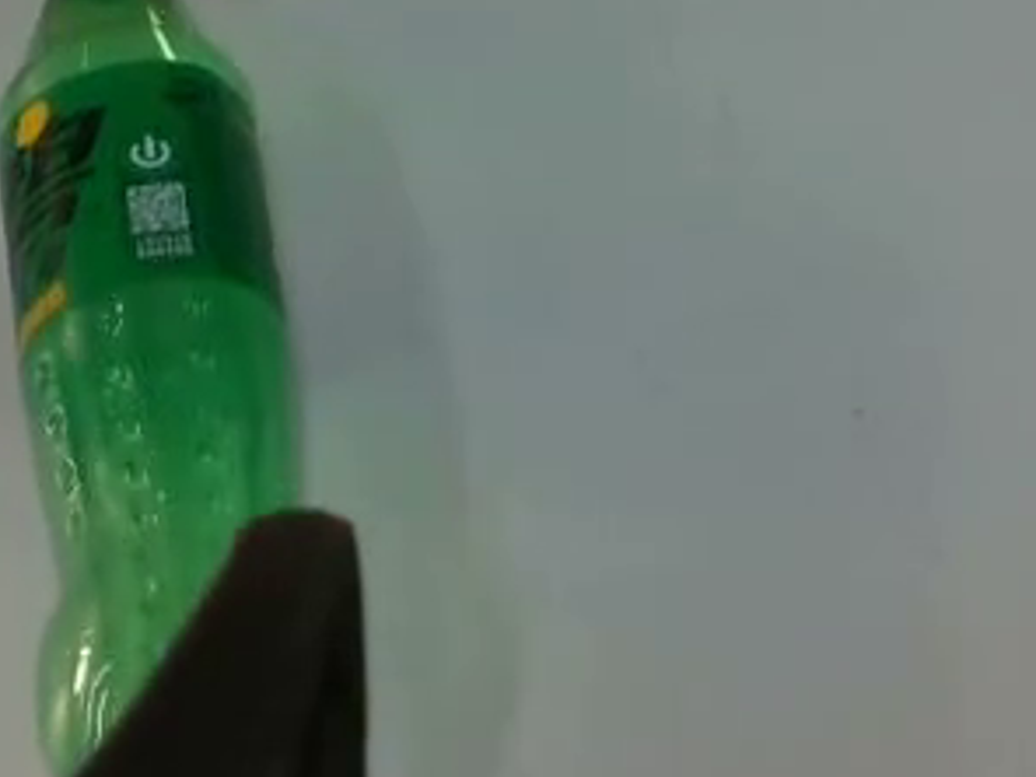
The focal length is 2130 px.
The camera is 423mm above the table.
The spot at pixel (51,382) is 51mm above the table.
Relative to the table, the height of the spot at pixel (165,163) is 62mm.
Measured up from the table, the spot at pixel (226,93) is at 51mm.
